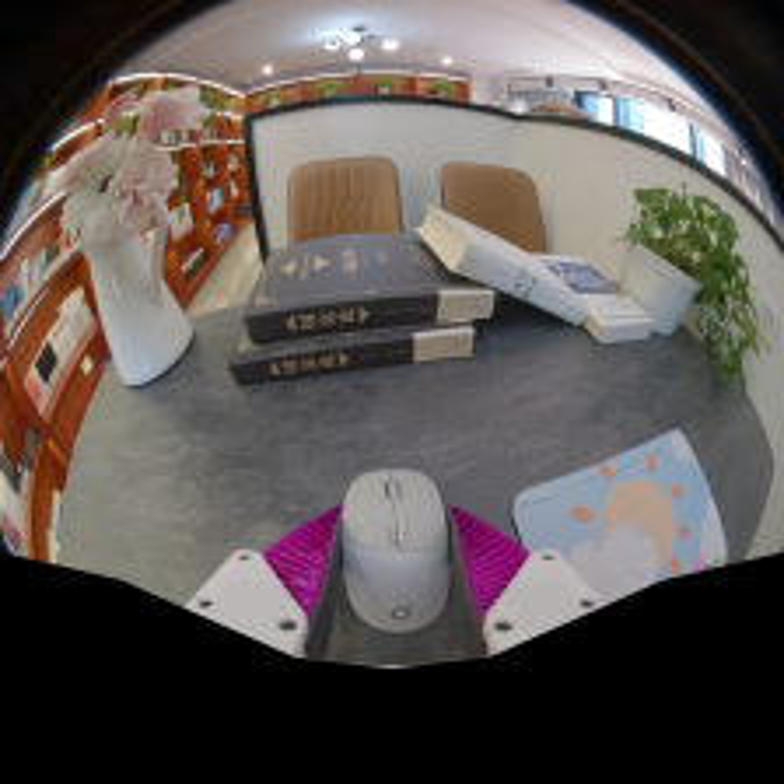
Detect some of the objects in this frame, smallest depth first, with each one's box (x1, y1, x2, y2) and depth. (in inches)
white book: [416, 206, 588, 326]; 9.9 in
thick black book: [245, 234, 494, 343]; 10.9 in
thick black book: [231, 326, 476, 385]; 11.0 in
white book: [539, 256, 654, 343]; 12.6 in
brown chair: [441, 161, 546, 252]; 32.2 in
brown chair: [287, 158, 402, 245]; 36.3 in

